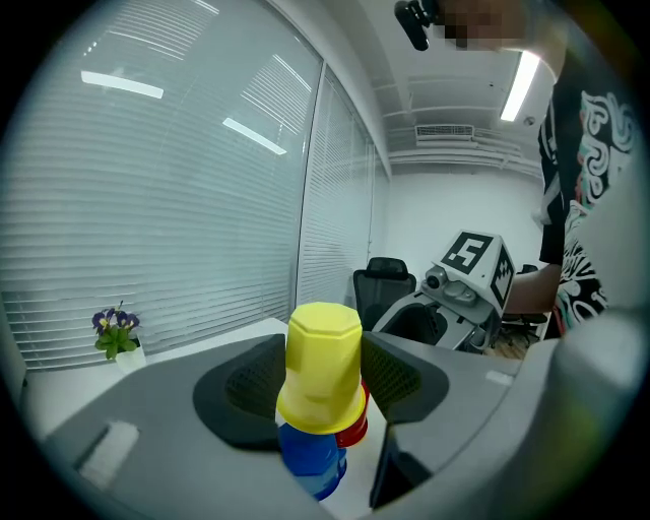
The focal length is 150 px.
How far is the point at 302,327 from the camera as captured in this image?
0.099 m

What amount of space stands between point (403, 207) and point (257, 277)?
106.08 inches

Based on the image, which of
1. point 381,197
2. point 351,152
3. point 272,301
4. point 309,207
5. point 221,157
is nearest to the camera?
point 221,157

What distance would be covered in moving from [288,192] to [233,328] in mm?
548

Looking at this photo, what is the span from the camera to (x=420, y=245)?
2.335m

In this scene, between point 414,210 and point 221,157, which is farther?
point 414,210

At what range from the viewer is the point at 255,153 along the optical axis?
0.433 metres

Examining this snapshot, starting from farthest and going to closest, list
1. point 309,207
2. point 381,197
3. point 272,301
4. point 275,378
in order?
point 381,197 > point 309,207 > point 272,301 > point 275,378

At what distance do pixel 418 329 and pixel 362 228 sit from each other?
1271mm

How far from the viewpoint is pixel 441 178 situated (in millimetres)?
2135

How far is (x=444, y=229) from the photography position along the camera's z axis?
2.161 meters

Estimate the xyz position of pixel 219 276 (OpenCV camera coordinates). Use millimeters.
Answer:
(-313, 53, 400)

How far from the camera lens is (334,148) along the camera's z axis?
2.794 ft

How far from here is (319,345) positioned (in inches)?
3.76

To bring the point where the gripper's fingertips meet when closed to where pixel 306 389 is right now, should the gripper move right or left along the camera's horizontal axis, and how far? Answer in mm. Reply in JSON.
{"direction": "left", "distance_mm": 23}

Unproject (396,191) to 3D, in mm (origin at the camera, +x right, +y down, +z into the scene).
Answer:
(1285, -1220, 2487)

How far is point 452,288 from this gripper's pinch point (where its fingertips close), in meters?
0.143

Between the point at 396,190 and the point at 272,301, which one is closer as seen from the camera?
the point at 272,301

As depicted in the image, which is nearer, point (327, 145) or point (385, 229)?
point (327, 145)

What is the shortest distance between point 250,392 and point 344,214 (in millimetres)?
1070

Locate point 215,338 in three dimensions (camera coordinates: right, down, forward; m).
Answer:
(-0.313, 0.229, 0.354)

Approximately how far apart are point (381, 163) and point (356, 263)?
5.214 ft

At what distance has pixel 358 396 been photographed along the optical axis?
10.5 centimetres

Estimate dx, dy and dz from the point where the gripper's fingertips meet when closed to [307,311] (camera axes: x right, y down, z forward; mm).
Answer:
(-22, -14, 1)

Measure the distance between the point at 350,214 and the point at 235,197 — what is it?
0.880 metres

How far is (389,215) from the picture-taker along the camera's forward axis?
8.364 feet

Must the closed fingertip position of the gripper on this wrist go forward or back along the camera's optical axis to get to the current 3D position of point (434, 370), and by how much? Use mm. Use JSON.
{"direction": "back", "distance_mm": 58}
